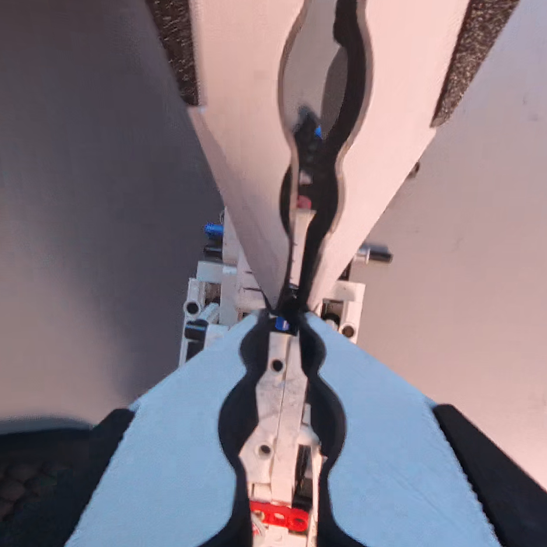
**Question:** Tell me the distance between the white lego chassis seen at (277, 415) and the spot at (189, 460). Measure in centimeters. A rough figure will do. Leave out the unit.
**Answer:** 9

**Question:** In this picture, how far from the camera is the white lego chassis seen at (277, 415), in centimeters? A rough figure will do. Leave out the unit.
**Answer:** 16

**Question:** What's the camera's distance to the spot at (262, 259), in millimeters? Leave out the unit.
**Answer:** 141

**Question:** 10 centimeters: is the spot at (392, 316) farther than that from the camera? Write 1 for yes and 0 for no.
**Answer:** 1

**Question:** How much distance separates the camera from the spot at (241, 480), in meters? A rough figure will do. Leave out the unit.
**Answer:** 0.07

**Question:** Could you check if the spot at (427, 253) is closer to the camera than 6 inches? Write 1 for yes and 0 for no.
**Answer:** 0

